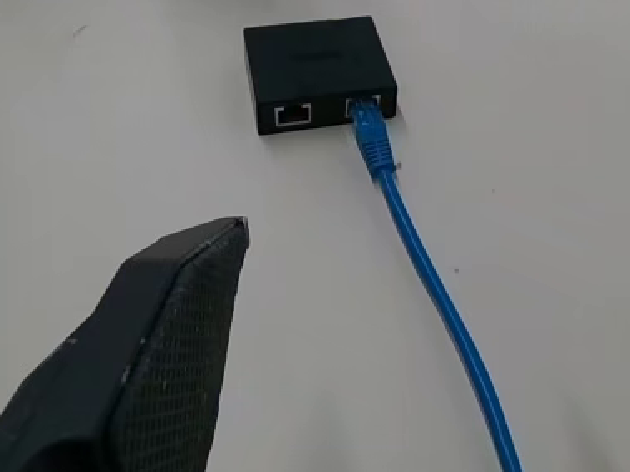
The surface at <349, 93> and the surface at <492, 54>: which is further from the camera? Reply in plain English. For the surface at <349, 93> versus the surface at <492, 54>, the deeper object is the surface at <492, 54>.
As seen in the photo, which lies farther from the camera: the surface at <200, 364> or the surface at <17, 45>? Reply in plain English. In this photo, of the surface at <200, 364> and the surface at <17, 45>, the more distant one is the surface at <17, 45>.
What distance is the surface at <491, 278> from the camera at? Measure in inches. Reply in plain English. From the viewpoint of this photo, the surface at <491, 278> is 8.4 inches away.
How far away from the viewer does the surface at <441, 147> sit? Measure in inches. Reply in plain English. The distance between the lens and the surface at <441, 147> is 9.8 inches.
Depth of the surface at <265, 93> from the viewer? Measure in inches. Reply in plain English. From the viewpoint of this photo, the surface at <265, 93> is 9.4 inches away.
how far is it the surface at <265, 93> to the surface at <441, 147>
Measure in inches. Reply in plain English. From the surface at <265, 93> to the surface at <441, 147> it is 2.7 inches.
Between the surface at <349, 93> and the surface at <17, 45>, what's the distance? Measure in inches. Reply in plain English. A string stretched from the surface at <349, 93> to the surface at <17, 45> would measure 5.8 inches.
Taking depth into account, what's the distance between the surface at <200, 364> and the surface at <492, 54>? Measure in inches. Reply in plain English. Taking depth into account, the surface at <200, 364> and the surface at <492, 54> are 9.3 inches apart.
